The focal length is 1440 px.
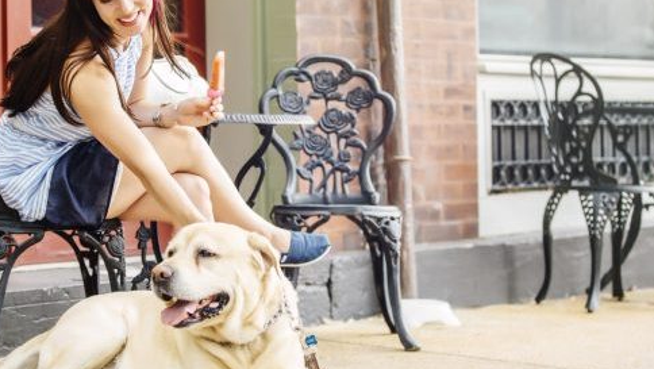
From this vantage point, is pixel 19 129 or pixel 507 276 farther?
pixel 507 276

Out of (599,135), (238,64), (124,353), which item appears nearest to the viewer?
(124,353)

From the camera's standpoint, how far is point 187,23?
6.60 meters

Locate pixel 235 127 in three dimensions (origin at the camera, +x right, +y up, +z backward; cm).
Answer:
(-41, 26, -650)

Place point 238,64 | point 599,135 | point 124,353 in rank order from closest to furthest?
point 124,353
point 238,64
point 599,135

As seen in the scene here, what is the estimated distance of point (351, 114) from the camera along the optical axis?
6.29 metres

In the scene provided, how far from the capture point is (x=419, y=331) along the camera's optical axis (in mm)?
6233

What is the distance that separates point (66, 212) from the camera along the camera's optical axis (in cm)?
458

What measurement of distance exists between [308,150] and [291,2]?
0.77 m

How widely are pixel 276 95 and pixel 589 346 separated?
1636 mm

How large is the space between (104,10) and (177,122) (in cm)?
44

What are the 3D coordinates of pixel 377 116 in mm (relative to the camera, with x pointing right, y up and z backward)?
(238, 318, -6793)

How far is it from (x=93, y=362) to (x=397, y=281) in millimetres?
1780

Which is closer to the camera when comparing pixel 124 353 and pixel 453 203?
pixel 124 353

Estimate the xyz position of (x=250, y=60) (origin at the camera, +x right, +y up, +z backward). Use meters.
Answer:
(-0.34, 0.56, -6.49)

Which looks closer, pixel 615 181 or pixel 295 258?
pixel 295 258

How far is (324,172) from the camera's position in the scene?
20.0ft

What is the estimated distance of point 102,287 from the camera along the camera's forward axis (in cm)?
556

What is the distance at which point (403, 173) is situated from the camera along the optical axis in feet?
22.0

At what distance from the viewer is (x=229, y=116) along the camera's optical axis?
16.7 feet

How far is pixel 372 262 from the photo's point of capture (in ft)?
20.3

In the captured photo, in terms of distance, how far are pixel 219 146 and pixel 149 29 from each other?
1.79 meters

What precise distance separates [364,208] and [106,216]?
4.09ft
